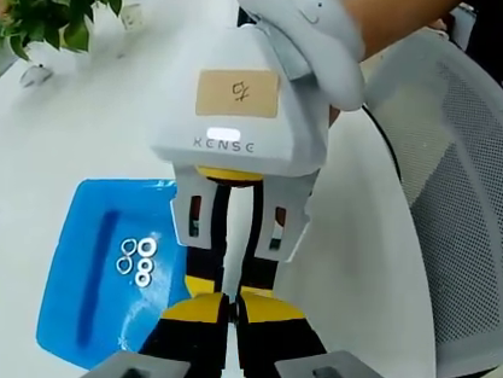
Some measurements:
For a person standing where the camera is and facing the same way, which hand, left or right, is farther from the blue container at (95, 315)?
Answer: Right
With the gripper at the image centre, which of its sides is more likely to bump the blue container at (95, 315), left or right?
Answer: Left
